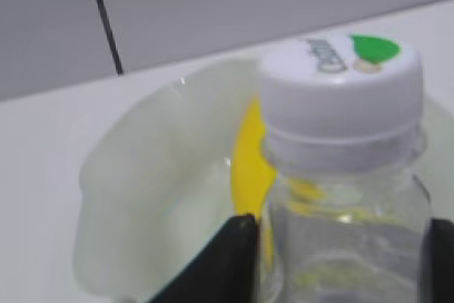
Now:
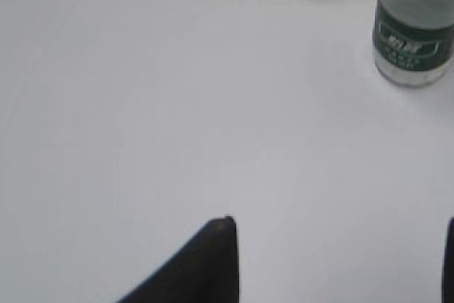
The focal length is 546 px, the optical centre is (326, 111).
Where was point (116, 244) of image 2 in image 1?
out of view
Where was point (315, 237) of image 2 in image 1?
out of view
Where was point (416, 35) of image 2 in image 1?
out of view
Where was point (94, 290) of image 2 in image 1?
out of view
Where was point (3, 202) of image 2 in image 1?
out of view
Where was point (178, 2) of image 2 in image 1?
out of view
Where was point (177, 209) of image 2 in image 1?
out of view
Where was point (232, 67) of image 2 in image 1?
out of view
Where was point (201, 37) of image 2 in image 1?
out of view
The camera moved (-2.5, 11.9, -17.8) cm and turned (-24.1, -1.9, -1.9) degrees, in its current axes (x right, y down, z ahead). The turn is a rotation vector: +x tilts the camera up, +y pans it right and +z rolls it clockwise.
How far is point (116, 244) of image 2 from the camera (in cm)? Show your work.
Same point in image 1: out of view, so can't triangulate
Estimated depth ~ 34.5 cm
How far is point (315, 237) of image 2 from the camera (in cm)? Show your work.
Same point in image 1: out of view, so can't triangulate
Estimated depth ~ 34.1 cm
